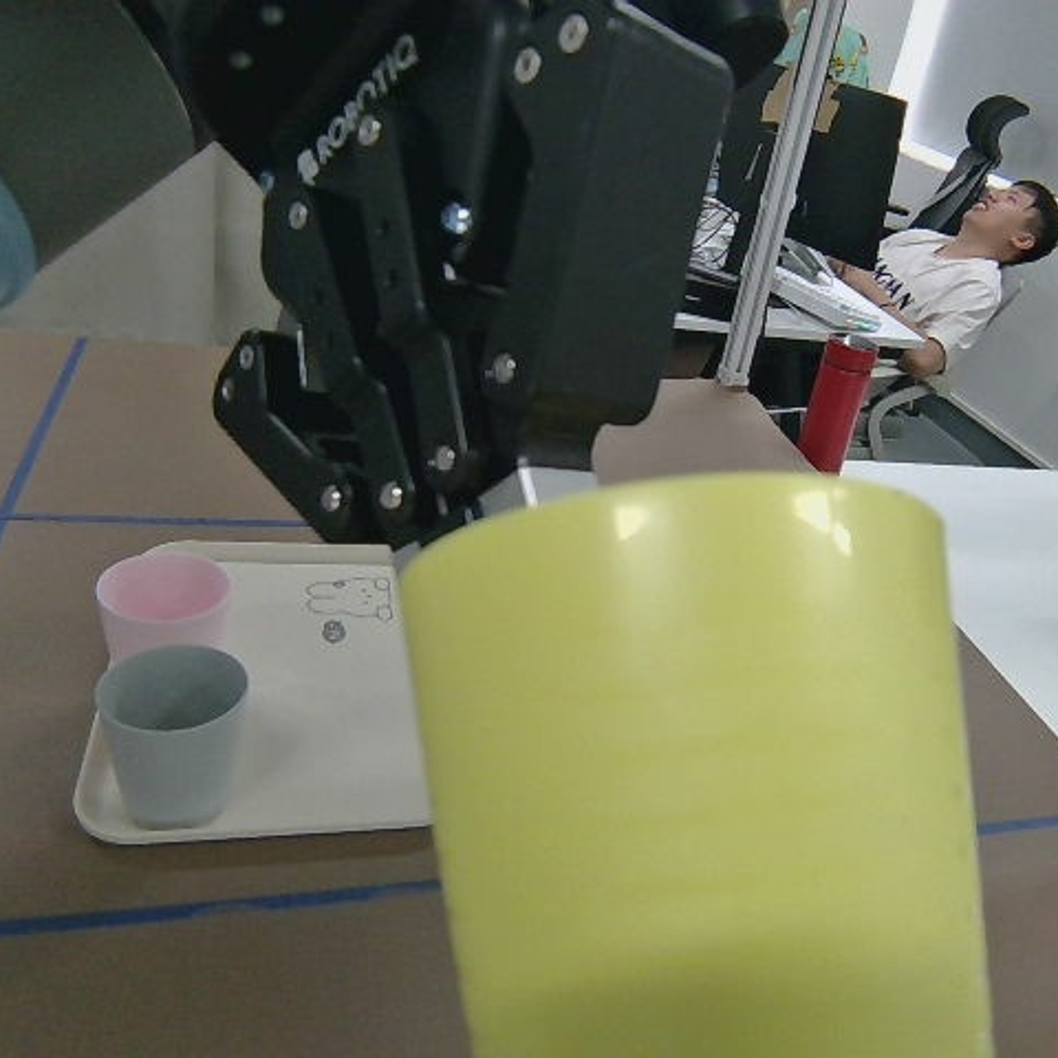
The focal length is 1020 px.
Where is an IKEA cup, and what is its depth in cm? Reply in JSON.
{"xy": [686, 682], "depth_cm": 11.5}
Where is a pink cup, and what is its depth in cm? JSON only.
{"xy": [162, 596], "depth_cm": 65.8}
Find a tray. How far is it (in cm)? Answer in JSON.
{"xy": [329, 754], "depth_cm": 65.4}
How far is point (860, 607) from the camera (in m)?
0.12
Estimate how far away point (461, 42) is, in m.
0.18
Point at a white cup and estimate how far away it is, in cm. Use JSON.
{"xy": [173, 704], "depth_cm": 59.2}
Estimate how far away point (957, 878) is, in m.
0.13
